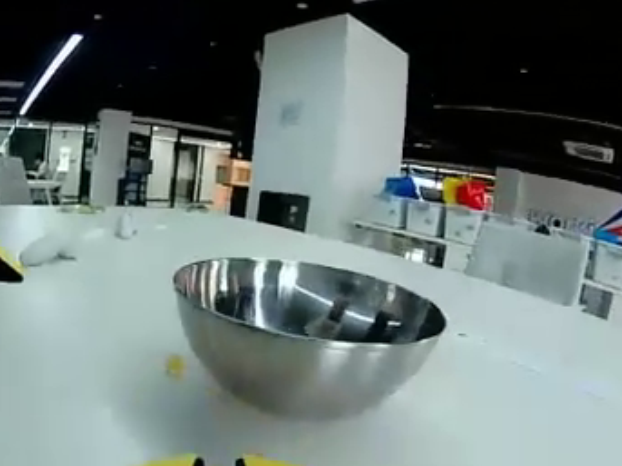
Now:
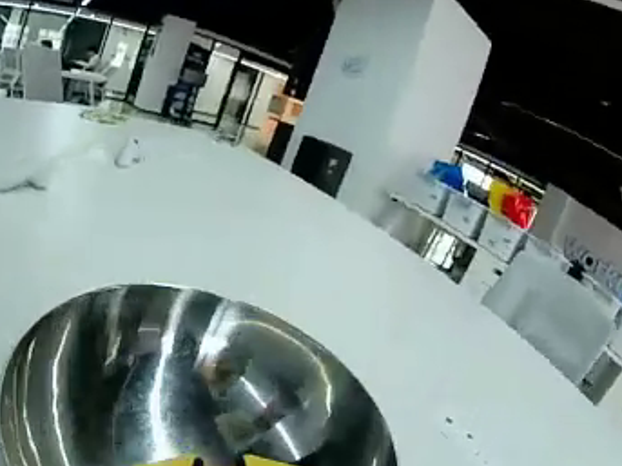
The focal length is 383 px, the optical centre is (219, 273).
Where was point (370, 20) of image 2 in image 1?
[294, 67]
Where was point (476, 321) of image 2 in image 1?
[461, 285]
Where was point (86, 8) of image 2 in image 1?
[24, 117]
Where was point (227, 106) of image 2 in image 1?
[177, 187]
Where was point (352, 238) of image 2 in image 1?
[335, 254]
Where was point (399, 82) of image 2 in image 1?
[334, 117]
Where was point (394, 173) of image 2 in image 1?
[351, 202]
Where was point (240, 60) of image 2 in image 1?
[179, 139]
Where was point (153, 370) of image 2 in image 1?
[252, 308]
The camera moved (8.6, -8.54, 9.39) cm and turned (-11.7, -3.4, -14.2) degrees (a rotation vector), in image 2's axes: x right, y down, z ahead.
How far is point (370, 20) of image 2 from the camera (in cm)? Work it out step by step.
Match in image 1: (294, 67)
Lens distortion: too large to triangulate
Depth by eye ≈ 254.1 cm
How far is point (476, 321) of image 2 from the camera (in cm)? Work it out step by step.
Match in image 1: (461, 285)
Lens distortion: too large to triangulate
Depth by eye ≈ 69.4 cm
